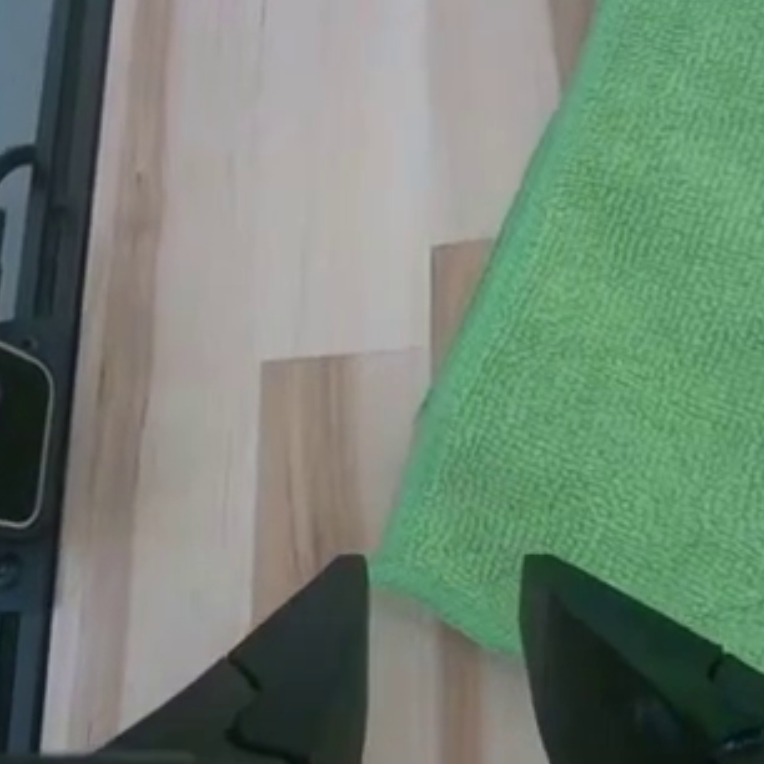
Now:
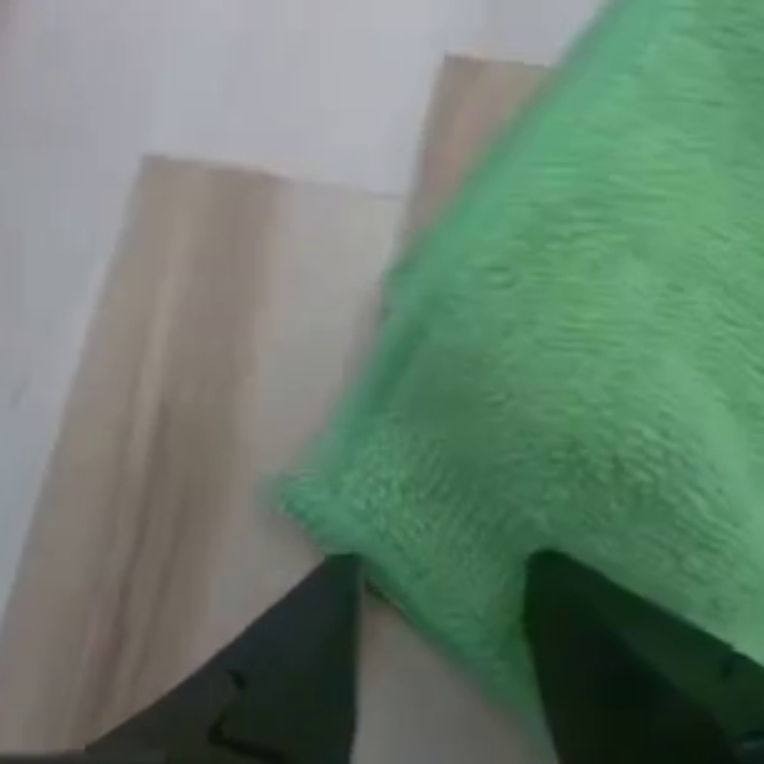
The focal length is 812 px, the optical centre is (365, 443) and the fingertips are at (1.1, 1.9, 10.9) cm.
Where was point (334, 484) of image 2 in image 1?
[400, 554]
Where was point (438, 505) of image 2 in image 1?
[473, 555]
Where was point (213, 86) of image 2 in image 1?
[293, 308]
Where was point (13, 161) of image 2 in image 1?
[185, 387]
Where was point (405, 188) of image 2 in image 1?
[425, 341]
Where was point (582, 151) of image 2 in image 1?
[513, 305]
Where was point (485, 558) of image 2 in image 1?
[510, 585]
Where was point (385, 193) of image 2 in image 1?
[414, 347]
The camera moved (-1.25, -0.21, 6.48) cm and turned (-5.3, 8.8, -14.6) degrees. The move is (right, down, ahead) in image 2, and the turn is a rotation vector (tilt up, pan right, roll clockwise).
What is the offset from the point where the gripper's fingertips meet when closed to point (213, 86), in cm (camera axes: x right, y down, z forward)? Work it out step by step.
Match in image 1: (293, 308)
Lens distortion: small
Corrected for the turn = (293, 308) rotated by (5.3, -8.8, 14.6) degrees = (211, 195)
Parallax in y = 195 - 86 = 109 px
Pixels from centre = 195 - 443 = -248 px
Depth = (focal length × move down - pixels from centre × move ahead) / parallax = (812 × (-0.21) - (-248) × 6.48) / 109 = (-170.52 - (-1607.04)) / 109 = 1436.52 / 109 = 13.2 cm
Right of the camera = (x - centre x) × depth / focal length = (213 - 365) × 13.2 / 812 = -2.5 cm
Down from the camera = (y - centre y) × depth / focal length = (86 - 443) × 13.2 / 812 = -5.8 cm
Offset = (right, down, depth) - fingertips = (-2.5, -5.8, 13.2) - (1.1, 1.9, 10.9) = (-3.6, -7.7, 2.3) cm
Between the fingers? no
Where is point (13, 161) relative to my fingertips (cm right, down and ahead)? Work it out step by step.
Match in image 1: (185, 387)
Lens distortion: small
Corrected for the turn = (185, 387) rotated by (5.3, -8.8, 14.6) degrees = (78, 244)
Parallax in y = 244 - 161 = 83 px
Pixels from centre = 244 - 443 = -199 px
Depth = (focal length × move down - pixels from centre × move ahead) / parallax = (812 × (-0.21) - (-199) × 6.48) / 83 = (-170.52 - (-1289.52)) / 83 = 1119 / 83 = 13.5 cm
Right of the camera = (x - centre x) × depth / focal length = (13 - 365) × 13.5 / 812 = -5.9 cm
Down from the camera = (y - centre y) × depth / focal length = (161 - 443) × 13.5 / 812 = -4.7 cm
Offset = (right, down, depth) - fingertips = (-5.9, -4.7, 13.5) - (1.1, 1.9, 10.9) = (-7.0, -6.6, 2.6) cm
Between the fingers? no
